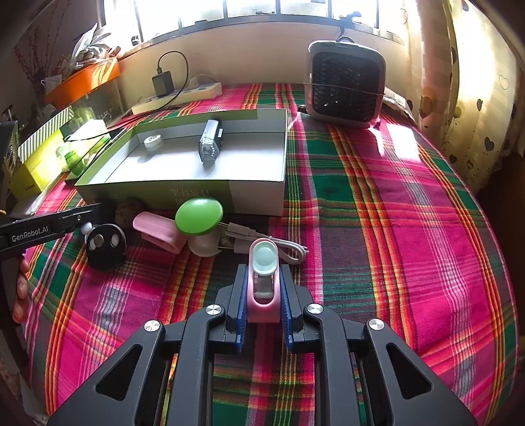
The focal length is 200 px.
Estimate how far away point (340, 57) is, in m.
0.188
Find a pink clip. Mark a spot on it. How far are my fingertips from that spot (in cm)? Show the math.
Where the fingertips would meet: at (262, 275), depth ≈ 12.9 cm
Pink clip: at (263, 302), depth ≈ 10.0 cm
Forward = object depth - fingertip depth = 10.0 - 12.9 = -2.9 cm
Right of the fingertips ≈ 0.0 cm
Down from the fingertips ≈ 0.7 cm
Total distance = sqrt(forward^2 + right^2 + down^2) = sqrt((-2.9)^2 + 0.0^2 + 0.7^2) = 3.0 cm
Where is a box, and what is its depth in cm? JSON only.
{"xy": [181, 170], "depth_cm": 21.2}
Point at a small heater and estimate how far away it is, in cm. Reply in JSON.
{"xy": [345, 90], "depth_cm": 22.0}
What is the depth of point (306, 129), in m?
0.262
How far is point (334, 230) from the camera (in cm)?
15.1
